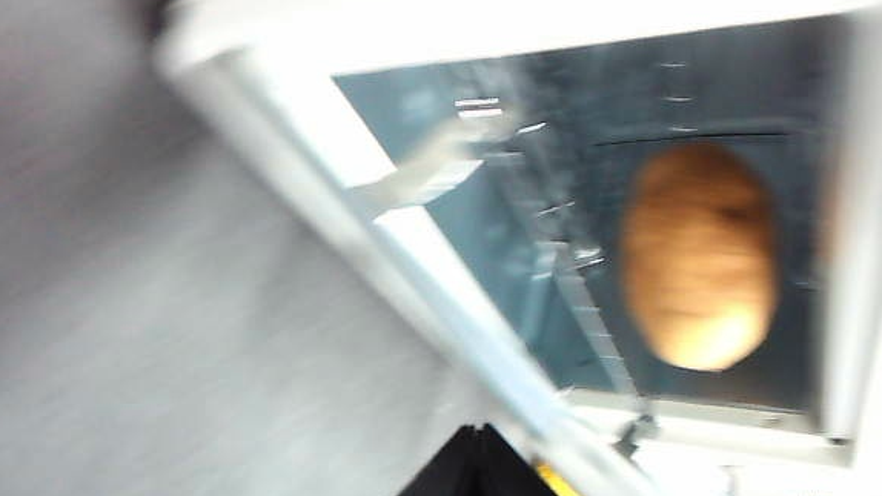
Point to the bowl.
No bowl in view, so I can't say.
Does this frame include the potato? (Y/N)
Y
